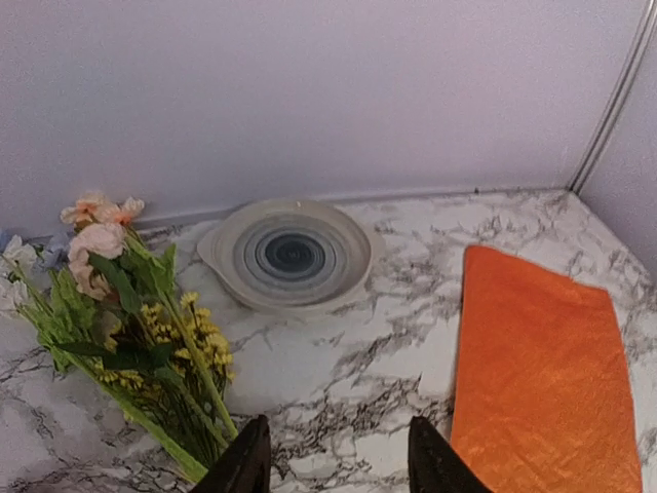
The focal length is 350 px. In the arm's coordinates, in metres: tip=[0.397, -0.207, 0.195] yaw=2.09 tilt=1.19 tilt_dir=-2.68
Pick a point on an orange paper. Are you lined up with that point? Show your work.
Orange paper: at (544, 415)
Spot straight below the gripper: (305, 485)
Error right in the picture ~ 0.234 m
Error up in the picture ~ 0.047 m
Picture right, in the arm's axes = (cos(yaw), sin(yaw)) = (cos(2.09), sin(2.09)) = (-0.496, 0.868)
Picture up, in the arm's axes = (-sin(yaw), cos(yaw)) = (-0.868, -0.496)
Move = error right * picture right + error up * picture up = 0.234 * (-0.496, 0.868) + 0.047 * (-0.868, -0.496) = (-0.157, 0.180) m
Goal = tip + move = (0.397, -0.207) + (-0.157, 0.180) = (0.240, -0.027) m
Length of the move = sqrt((-0.157)**2 + 0.180**2) = 0.239 m
Lined up (within 0.02 m)? 0.239 >= 0.02, so no
